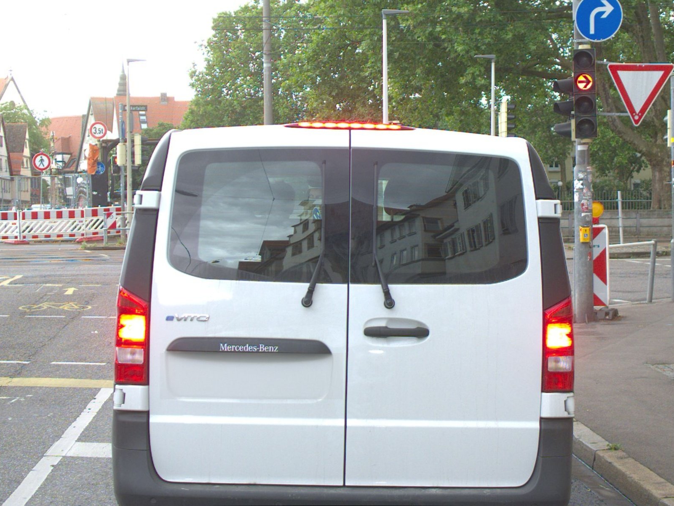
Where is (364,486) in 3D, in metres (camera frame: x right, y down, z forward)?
(0.10, 0.87, 5.43)

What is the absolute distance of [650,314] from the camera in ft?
63.4

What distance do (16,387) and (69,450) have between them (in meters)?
2.88

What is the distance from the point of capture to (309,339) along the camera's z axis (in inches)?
215

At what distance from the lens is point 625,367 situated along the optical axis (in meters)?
13.3

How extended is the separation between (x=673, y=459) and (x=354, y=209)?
3.91m

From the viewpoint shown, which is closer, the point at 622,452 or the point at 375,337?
the point at 375,337

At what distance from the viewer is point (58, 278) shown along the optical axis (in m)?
26.3

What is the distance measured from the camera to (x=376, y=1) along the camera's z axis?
4408 centimetres

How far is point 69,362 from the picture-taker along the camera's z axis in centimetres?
1357

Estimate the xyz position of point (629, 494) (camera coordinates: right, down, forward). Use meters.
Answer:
(1.60, 1.31, 7.93)

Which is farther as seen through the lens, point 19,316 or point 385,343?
point 19,316

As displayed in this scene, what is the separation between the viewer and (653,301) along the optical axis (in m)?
22.4

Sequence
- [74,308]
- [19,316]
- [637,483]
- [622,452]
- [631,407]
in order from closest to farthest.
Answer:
1. [637,483]
2. [622,452]
3. [631,407]
4. [19,316]
5. [74,308]

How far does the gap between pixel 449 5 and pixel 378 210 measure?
37700 millimetres

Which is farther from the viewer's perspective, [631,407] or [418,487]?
[631,407]

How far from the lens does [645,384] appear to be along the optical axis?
12145mm

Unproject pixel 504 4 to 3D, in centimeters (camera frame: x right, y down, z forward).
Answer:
(480, -709, 4148)

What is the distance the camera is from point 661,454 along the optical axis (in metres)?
8.66

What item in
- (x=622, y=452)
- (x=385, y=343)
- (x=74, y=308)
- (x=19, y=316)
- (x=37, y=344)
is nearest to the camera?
(x=385, y=343)

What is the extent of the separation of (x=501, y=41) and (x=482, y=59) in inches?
32.1

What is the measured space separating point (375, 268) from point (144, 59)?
35661mm

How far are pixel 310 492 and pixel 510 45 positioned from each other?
37925mm
